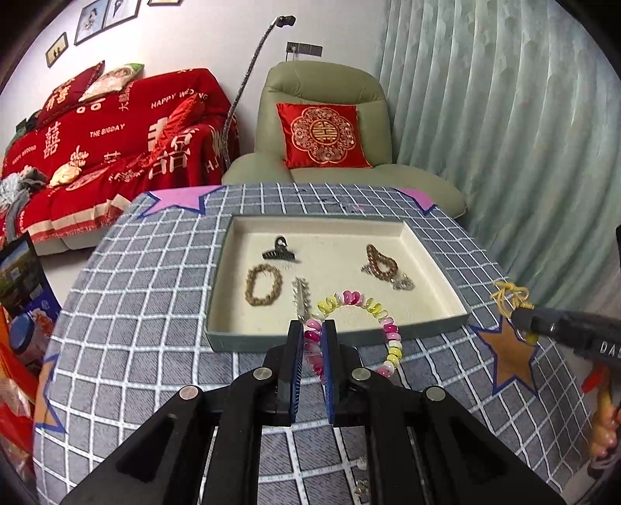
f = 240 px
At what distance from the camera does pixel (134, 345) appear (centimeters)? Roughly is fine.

roughly 19 cm

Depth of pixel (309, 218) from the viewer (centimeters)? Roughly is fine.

roughly 37 cm

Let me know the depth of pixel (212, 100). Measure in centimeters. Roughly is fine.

roughly 113 cm

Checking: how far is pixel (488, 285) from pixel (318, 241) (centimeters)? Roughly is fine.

roughly 31 cm

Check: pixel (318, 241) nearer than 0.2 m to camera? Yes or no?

no

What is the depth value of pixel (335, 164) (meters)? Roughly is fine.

roughly 1.02 m

